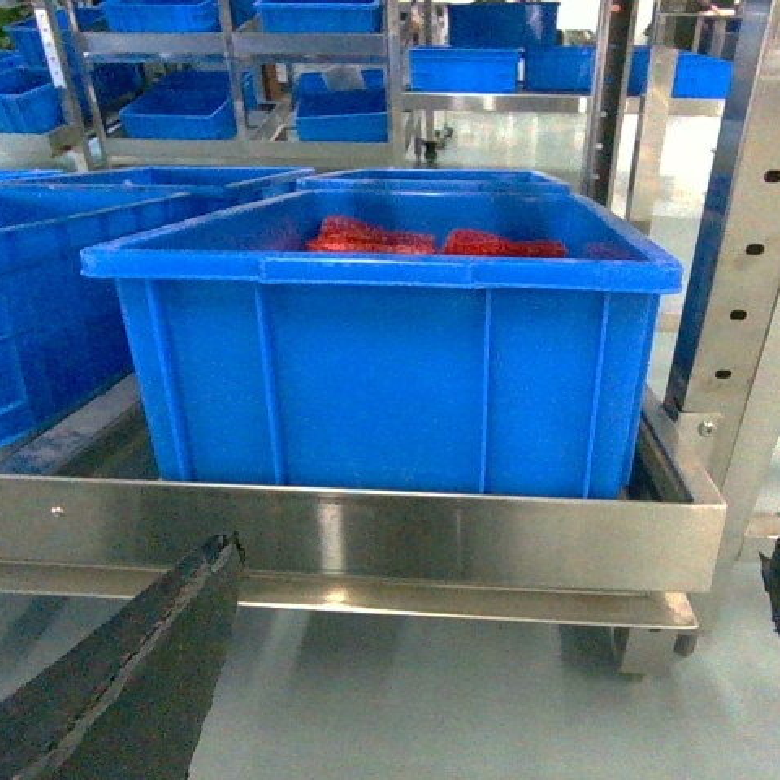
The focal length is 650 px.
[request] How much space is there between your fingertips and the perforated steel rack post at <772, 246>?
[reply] It measures 0.439m.
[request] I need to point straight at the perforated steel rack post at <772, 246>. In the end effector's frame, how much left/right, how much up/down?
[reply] Move the gripper 0.218m to the right and 0.061m down.
